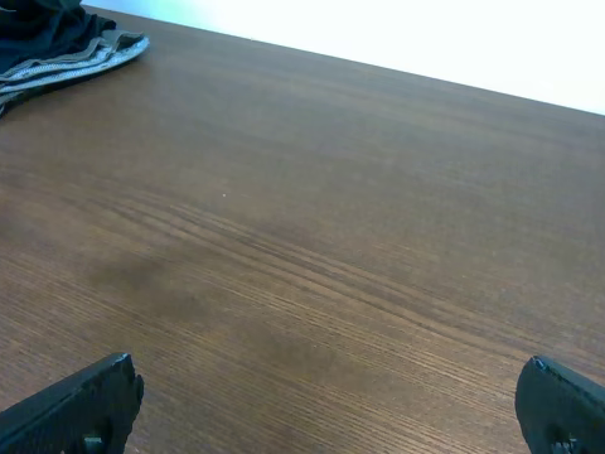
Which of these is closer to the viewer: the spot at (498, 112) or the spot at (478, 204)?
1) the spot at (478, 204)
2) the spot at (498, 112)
1) the spot at (478, 204)
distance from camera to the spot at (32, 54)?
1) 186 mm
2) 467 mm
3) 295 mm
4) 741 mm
2) 467 mm
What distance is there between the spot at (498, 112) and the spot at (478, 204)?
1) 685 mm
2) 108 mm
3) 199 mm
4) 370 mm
3) 199 mm
